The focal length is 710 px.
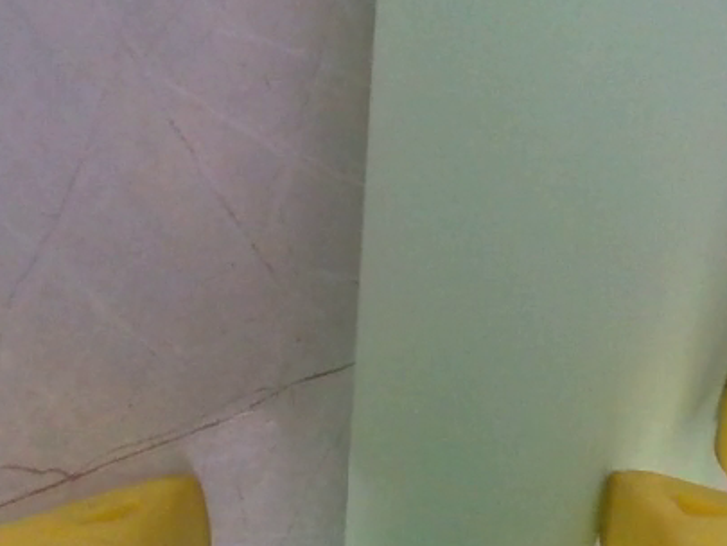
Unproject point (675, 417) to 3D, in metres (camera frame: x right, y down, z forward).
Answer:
(0.054, 0.025, 0.119)

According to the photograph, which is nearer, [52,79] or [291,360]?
[52,79]

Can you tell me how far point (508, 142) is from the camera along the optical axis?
3.59 inches

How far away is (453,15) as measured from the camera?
0.084 meters

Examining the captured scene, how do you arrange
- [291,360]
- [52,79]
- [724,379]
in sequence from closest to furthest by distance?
1. [52,79]
2. [291,360]
3. [724,379]

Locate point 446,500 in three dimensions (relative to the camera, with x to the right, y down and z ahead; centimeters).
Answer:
(1.2, 3.3, 10.5)

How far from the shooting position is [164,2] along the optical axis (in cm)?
7.4

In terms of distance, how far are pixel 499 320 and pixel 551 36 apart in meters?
0.039

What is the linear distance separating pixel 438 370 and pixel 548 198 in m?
0.028

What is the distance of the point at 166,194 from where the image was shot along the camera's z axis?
0.264 feet

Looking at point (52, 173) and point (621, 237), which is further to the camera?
point (621, 237)

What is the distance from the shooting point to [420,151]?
0.088m

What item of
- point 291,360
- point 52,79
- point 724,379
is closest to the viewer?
point 52,79

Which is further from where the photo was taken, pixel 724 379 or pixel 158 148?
pixel 724 379

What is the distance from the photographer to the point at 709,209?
10.9 centimetres

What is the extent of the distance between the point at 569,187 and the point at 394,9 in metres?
0.035

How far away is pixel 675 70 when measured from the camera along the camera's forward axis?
97mm

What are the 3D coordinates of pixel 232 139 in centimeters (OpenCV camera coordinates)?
(-1.5, -1.5, 8.1)

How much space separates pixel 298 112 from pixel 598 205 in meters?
0.045

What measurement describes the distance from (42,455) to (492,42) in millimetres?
74

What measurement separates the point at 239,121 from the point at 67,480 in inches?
1.90

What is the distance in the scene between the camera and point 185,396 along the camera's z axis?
0.090 metres

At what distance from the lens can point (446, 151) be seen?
8.9cm
